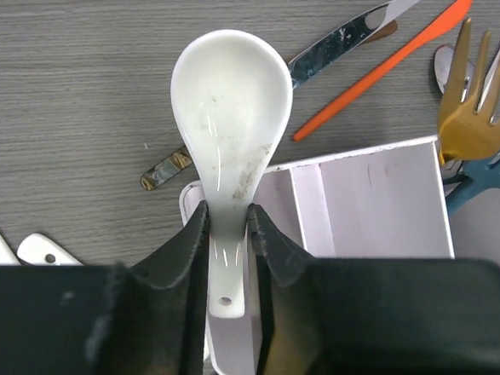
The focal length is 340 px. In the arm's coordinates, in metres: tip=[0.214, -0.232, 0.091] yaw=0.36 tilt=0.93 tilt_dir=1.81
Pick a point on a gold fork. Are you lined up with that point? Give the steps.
Gold fork: at (469, 135)
Where the gripper would land if lowered vertically: (232, 213)
Gap right in the image ≈ 0.072 m
Gap up in the image ≈ 0.029 m
Image right, in the arm's axes = (cos(yaw), sin(yaw)) = (cos(0.36), sin(0.36)) = (0.936, 0.352)
Image up, in the arm's axes = (-sin(yaw), cos(yaw)) = (-0.352, 0.936)
Move = gap right × image right + gap up × image up = 0.072 × (0.936, 0.352) + 0.029 × (-0.352, 0.936) = (0.057, 0.052) m
New position = tip + move = (0.214, -0.232) + (0.057, 0.052) = (0.271, -0.180) m
Length of the move = √(0.057² + 0.052²) = 0.077 m
Lined up (within 0.02 m)? 0.077 ≥ 0.02, so no
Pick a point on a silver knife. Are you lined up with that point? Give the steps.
Silver knife: at (359, 30)
Where the gripper would land if lowered vertically: (232, 213)
Gap right in the image ≈ 0.098 m
Gap up in the image ≈ 0.120 m
Image right, in the arm's axes = (cos(yaw), sin(yaw)) = (cos(0.36), sin(0.36)) = (0.936, 0.352)
Image up, in the arm's axes = (-sin(yaw), cos(yaw)) = (-0.352, 0.936)
Move = gap right × image right + gap up × image up = 0.098 × (0.936, 0.352) + 0.120 × (-0.352, 0.936) = (0.049, 0.147) m
New position = tip + move = (0.214, -0.232) + (0.049, 0.147) = (0.263, -0.085) m
Length of the move = √(0.049² + 0.147²) = 0.155 m
Lined up (within 0.02 m)? 0.155 ≥ 0.02, so no
